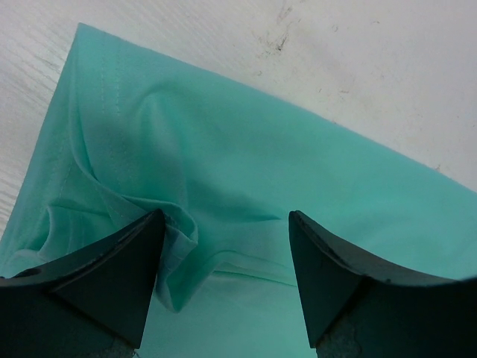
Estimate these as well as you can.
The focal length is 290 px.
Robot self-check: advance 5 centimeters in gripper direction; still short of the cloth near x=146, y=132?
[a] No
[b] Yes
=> [a] No
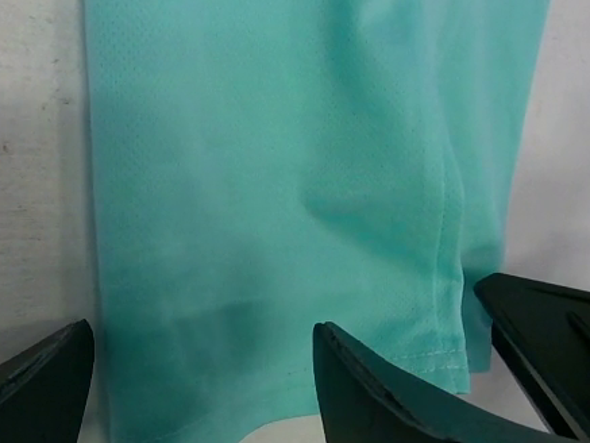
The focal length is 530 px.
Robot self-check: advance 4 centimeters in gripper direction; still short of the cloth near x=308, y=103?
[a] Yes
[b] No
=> [a] Yes
